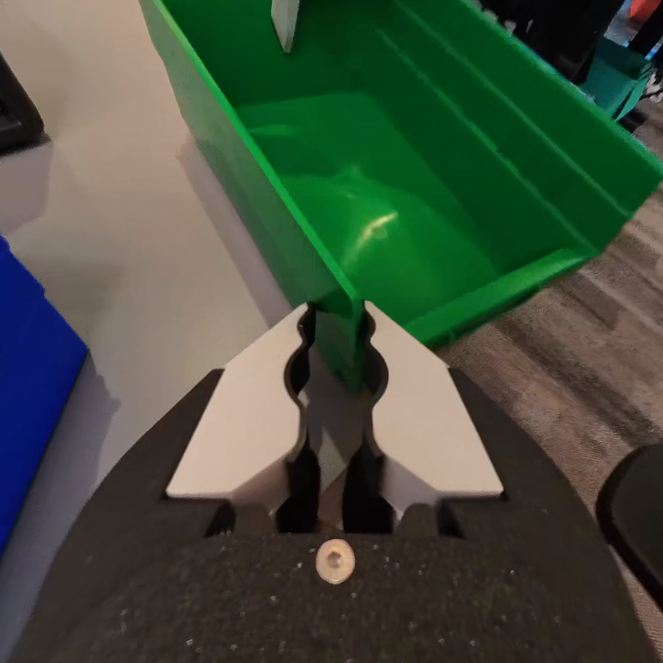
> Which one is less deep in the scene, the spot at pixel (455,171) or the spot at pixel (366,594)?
the spot at pixel (366,594)
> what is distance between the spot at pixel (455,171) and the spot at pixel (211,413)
0.280m
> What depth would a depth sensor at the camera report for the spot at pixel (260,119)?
0.297m
